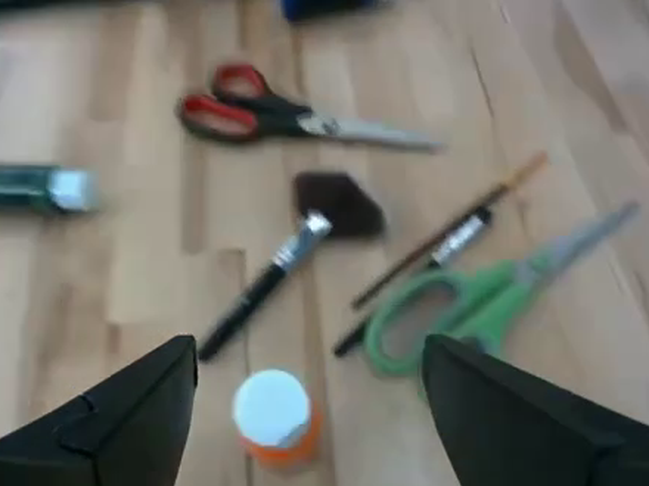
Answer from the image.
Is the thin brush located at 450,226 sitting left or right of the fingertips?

The thin brush located at 450,226 lies to the gripper's right.

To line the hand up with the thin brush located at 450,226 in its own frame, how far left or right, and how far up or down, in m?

Aligning the claw with the thin brush located at 450,226 in the gripper's own frame takes 0.102 m right and 0.020 m down.

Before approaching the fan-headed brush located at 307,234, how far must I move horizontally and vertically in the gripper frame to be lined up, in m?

Aligning the claw with the fan-headed brush located at 307,234 in the gripper frame takes 0.013 m right and 0.025 m down.

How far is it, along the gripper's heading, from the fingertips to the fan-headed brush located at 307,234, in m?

Measured along the approach axis, the fingertips are short of the fan-headed brush located at 307,234 by 0.189 m.

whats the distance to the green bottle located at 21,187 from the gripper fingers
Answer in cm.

From the end effector fingertips to the green bottle located at 21,187 it is 27.6 cm.

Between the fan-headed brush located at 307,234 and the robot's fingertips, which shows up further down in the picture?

In the picture, the robot's fingertips appear further down.

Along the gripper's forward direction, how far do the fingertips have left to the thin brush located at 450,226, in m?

The approach-axis offset between the TCP and the thin brush located at 450,226 is 0.190 m.

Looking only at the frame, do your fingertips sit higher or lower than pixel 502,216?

In the frame, the fingertips appear lower than pixel 502,216.

